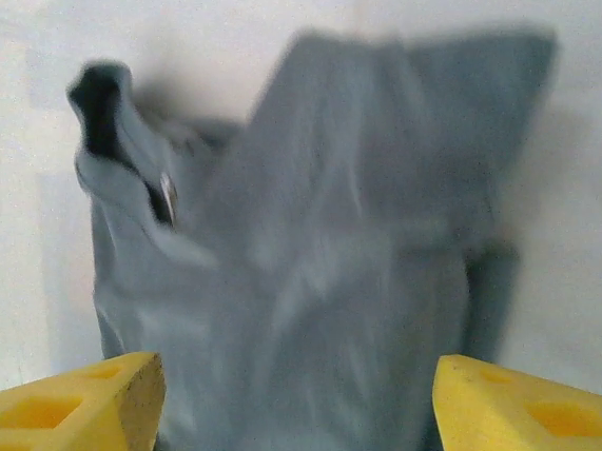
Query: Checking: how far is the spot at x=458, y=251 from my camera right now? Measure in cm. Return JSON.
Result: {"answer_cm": 13.7}
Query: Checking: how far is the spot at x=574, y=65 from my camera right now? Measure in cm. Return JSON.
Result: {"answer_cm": 12.0}
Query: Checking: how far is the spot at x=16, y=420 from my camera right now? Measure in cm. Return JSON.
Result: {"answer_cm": 6.5}
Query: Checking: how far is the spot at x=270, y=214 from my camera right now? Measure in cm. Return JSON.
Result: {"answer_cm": 16.7}
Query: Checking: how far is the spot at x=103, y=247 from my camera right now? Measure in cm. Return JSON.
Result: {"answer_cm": 24.9}
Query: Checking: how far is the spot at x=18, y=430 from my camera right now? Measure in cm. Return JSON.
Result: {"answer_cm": 5.9}
